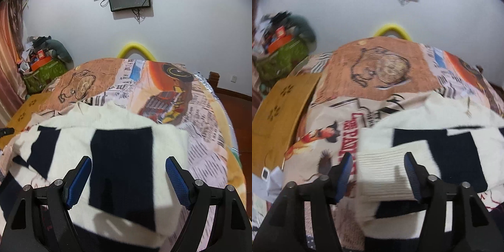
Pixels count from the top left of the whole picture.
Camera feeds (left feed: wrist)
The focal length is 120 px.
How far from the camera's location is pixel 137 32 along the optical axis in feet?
3.174

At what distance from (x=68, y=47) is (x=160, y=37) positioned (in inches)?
45.55

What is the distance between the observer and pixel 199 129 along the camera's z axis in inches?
8.56

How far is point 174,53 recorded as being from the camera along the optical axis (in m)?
1.045

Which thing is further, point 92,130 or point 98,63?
point 98,63

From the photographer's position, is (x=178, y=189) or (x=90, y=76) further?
(x=90, y=76)

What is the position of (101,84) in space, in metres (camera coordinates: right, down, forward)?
(-0.101, -0.173, 0.477)

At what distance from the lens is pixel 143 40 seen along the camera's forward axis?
40.24 inches

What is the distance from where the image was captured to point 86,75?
551 millimetres

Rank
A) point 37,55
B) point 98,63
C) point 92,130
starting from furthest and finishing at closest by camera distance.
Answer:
point 37,55, point 98,63, point 92,130

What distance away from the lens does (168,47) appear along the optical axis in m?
1.017

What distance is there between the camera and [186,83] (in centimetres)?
40.6

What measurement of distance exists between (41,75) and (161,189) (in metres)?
1.602

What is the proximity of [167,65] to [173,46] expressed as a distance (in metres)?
0.790

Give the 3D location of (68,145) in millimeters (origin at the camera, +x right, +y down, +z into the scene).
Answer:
(-113, 38, 217)

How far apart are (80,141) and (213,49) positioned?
4.844ft

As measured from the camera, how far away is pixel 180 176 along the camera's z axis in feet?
0.254

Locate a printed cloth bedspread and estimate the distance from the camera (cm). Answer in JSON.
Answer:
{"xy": [205, 123], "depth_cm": 22.4}

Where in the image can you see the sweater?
[123,166]

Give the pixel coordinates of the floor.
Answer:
[248, 123]
